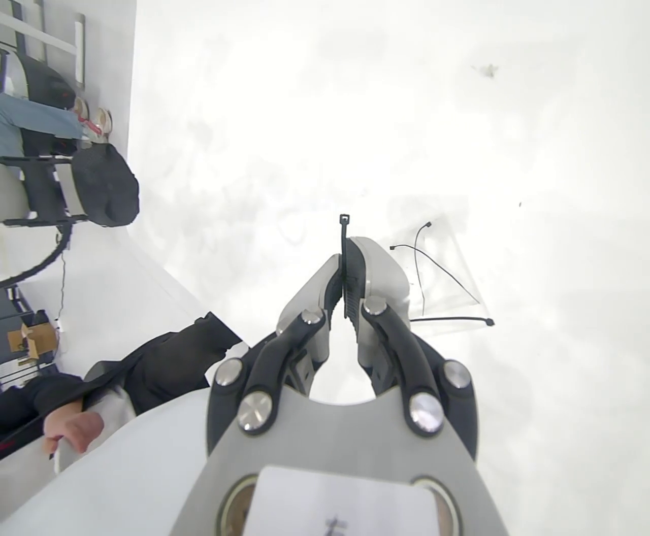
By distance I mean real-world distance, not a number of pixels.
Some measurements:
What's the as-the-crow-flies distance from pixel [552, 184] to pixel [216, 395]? Going straight from pixel [552, 184] to pixel [216, 395] covers 241 millimeters.
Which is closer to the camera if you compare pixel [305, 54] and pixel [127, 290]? In the comparison between pixel [305, 54] and pixel [127, 290], the closer to the camera is pixel [305, 54].
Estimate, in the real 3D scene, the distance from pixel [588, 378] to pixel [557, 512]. Straight-line distance, pixel [588, 378] to pixel [557, 512]: 137 millimeters.
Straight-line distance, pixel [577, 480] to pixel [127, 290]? The actual distance between pixel [577, 480] and pixel [127, 290] is close to 2925 millimeters.
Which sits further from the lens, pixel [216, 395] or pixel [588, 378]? Given pixel [588, 378] and pixel [216, 395], the farther one from the lens is pixel [588, 378].
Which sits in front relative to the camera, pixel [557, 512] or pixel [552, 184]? In the depth comparison of pixel [557, 512] and pixel [552, 184], the closer one is pixel [552, 184].
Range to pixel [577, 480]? The range from the camera to pixel [577, 480] is 191 millimeters.
